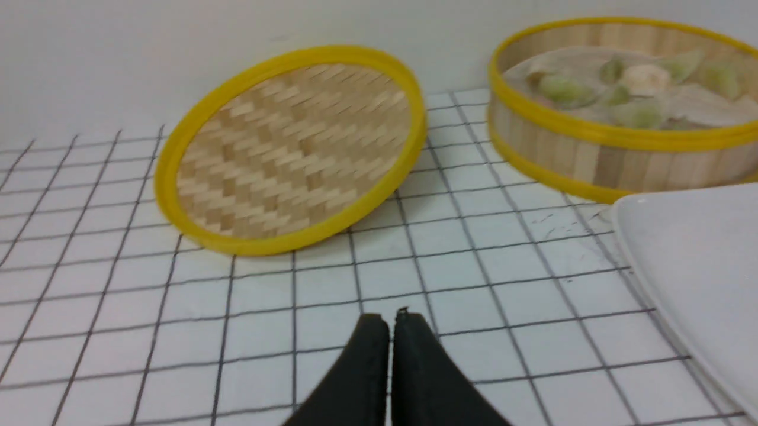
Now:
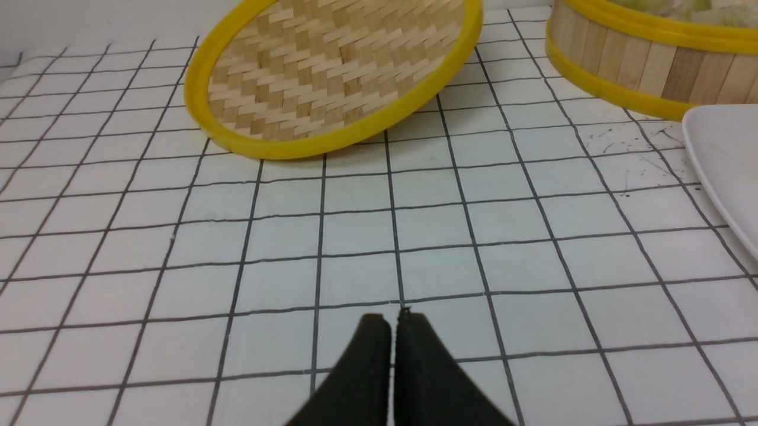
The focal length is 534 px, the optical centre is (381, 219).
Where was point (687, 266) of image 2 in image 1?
[622, 347]
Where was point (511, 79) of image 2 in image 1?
[459, 165]
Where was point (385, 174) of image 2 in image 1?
[350, 265]
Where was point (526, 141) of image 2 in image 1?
[476, 228]
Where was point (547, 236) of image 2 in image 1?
[501, 324]
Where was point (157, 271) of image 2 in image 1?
[141, 374]
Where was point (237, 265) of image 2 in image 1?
[216, 365]
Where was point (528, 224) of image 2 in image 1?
[483, 312]
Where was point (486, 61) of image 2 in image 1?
[435, 146]
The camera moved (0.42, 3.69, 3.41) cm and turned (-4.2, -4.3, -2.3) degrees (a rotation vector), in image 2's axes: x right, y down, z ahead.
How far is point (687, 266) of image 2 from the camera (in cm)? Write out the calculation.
In image 1: (622, 347)
Lens distortion: small
Corrected for the turn = (622, 347) rotated by (4.2, 4.3, 2.3) degrees = (663, 321)
Disparity in y = 321 - 266 = 55 px
Pixels from centre = 321 - 219 = 102 px
Depth = (focal length * move down - pixels from centre * move ahead) / disparity = (534 * 3.69 - 102 * 3.41) / 55 = (1970.46 - 347.82) / 55 = 1622.64 / 55 = 29.5 cm
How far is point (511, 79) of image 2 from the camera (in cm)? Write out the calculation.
In image 1: (459, 165)
Lens distortion: small
Corrected for the turn = (459, 165) rotated by (4.2, 4.3, 2.3) degrees = (504, 128)
Disparity in y = 128 - 79 = 49 px
Pixels from centre = 128 - 219 = -91 px
Depth = (focal length * move down - pixels from centre * move ahead) / disparity = (534 * 3.69 - (-91) * 3.41) / 49 = (1970.46 - (-310.31)) / 49 = 2280.77 / 49 = 46.5 cm
